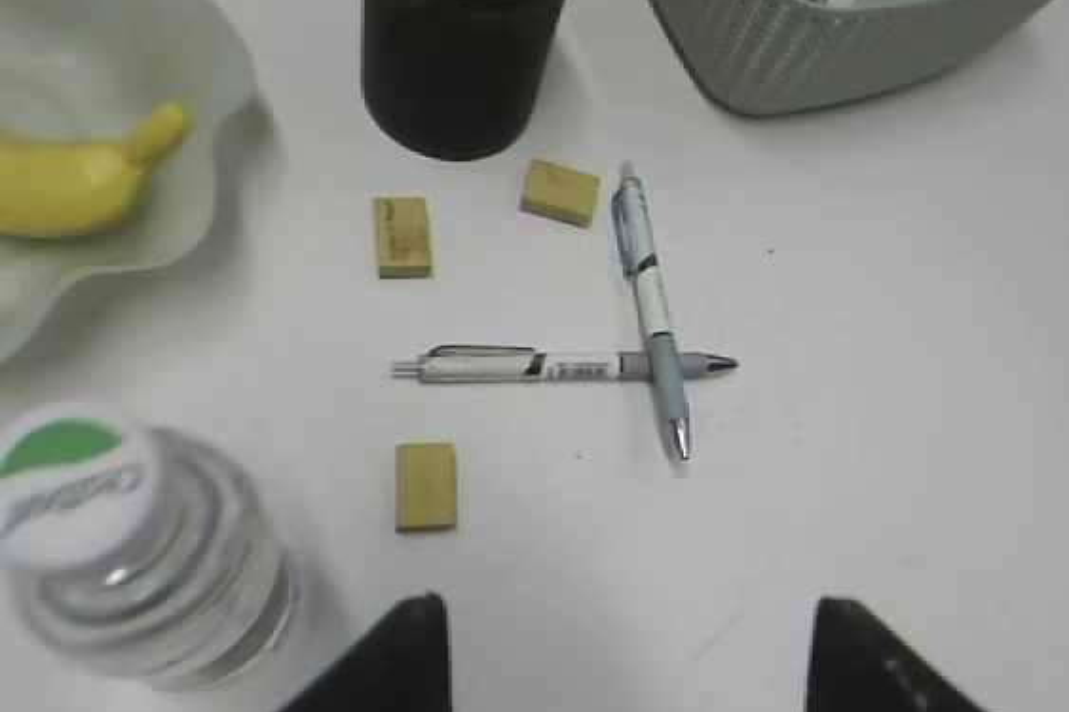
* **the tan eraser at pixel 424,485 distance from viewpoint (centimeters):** 35.0
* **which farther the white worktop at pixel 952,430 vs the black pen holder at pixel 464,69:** white worktop
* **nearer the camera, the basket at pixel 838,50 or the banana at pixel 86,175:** banana
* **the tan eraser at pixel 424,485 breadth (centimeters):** 2.2
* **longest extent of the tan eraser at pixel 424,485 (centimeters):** 3.4
